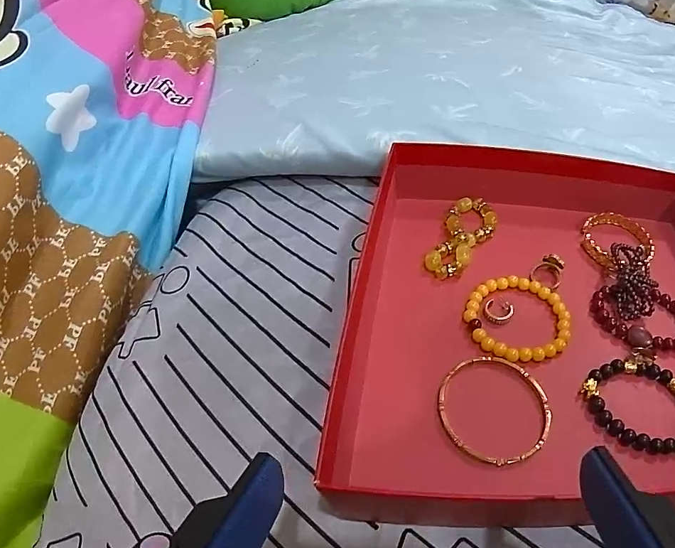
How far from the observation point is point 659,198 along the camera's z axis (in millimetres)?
271

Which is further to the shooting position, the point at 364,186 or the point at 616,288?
the point at 364,186

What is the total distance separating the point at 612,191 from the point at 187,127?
36.6cm

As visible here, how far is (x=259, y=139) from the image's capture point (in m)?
0.361

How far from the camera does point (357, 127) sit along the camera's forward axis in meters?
0.349

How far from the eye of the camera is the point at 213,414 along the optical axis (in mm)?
222

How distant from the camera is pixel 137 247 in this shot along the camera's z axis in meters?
0.322

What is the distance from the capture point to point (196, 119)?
1.284ft

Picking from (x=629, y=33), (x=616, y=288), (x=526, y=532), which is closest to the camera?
(x=526, y=532)

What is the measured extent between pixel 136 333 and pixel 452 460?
8.69 inches

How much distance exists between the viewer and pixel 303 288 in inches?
11.10

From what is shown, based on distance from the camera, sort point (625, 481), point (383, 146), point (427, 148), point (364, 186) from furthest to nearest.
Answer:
point (364, 186) > point (383, 146) > point (427, 148) > point (625, 481)

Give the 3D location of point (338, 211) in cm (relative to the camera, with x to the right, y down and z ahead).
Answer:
(0.0, -4.8, 33.7)

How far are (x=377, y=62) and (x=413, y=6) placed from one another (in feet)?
1.250

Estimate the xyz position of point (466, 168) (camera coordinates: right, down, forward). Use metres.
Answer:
(0.091, -0.079, 0.303)

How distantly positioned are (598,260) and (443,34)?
46.3cm

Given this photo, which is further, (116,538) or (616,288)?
(616,288)

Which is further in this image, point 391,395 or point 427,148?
point 427,148

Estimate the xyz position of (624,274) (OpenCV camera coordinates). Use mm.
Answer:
(182, -4, 237)

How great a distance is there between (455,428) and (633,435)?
0.092 m

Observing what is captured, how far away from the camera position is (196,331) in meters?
0.268

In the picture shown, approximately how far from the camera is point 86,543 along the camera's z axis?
17.6cm

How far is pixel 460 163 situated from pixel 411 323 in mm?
130
